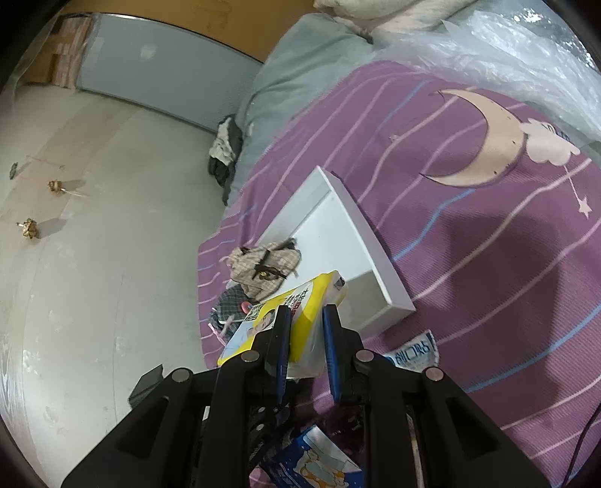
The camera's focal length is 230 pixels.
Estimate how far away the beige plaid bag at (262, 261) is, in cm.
31.8
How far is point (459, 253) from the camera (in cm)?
13.7
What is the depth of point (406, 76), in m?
0.188
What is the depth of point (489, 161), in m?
0.118
